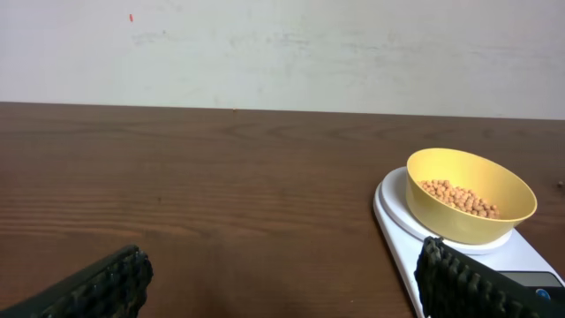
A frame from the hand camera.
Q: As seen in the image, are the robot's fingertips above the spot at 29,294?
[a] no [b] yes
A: [b]
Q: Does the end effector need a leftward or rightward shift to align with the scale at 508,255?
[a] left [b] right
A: [b]
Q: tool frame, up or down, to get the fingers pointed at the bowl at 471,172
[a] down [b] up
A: [a]
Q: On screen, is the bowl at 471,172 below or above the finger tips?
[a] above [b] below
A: [a]
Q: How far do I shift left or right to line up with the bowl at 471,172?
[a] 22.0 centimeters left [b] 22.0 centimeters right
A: [b]
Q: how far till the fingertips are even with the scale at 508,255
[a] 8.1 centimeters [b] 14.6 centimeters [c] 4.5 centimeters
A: [b]
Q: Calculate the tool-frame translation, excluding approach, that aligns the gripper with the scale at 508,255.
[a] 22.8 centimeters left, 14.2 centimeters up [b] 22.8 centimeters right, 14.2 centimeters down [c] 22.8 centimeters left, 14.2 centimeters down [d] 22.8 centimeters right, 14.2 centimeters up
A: [b]
